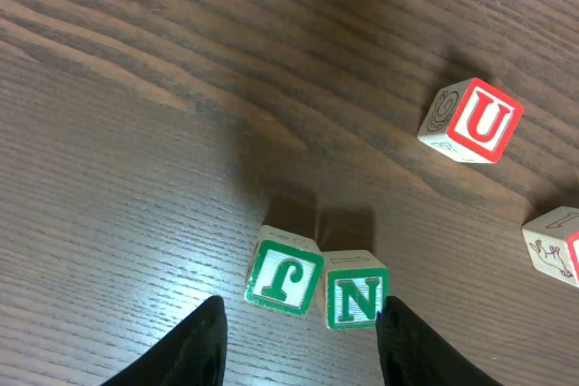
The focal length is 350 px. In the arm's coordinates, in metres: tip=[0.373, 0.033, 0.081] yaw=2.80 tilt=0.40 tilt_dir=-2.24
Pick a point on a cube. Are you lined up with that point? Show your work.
Cube: pixel (286, 266)
Where the gripper would land: (278, 258)
Offset right in the image ≈ 0.003 m
Offset up in the image ≈ -0.003 m
Image right, in the arm's axes = (cos(yaw), sin(yaw)) = (cos(2.80), sin(2.80)) = (-0.942, 0.335)
Image up, in the arm's axes = (-sin(yaw), cos(yaw)) = (-0.335, -0.942)
Move = offset right * image right + offset up * image up = 0.003 * (-0.942, 0.335) + (-0.003) * (-0.335, -0.942) = (-0.002, 0.004) m
Goal = tip + move = (0.373, 0.033) + (-0.002, 0.004) = (0.371, 0.037) m
Distance to move = sqrt((-0.002)^2 + 0.004^2) = 0.004 m
Lined up (within 0.02 m)? 0.004 < 0.02, so yes
